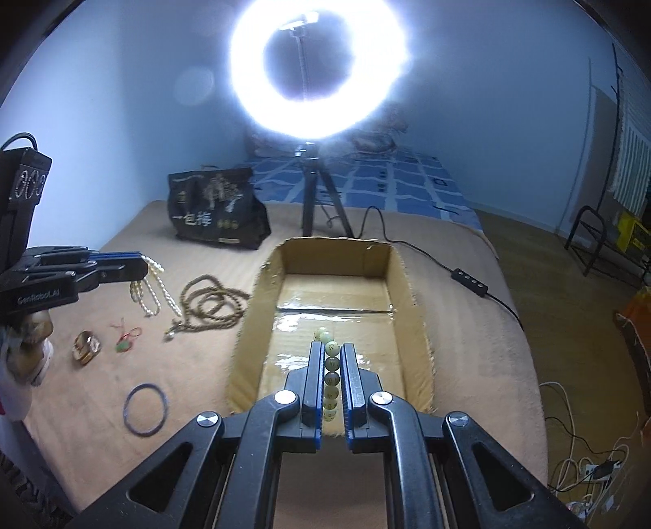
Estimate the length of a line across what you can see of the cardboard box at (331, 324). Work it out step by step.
True span ≈ 18.8 cm
Endpoints: (242, 324), (424, 324)
Apparent span = 424 − 242 = 182 px
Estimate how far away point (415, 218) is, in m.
0.567
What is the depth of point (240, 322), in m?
0.323
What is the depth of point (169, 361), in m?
0.267
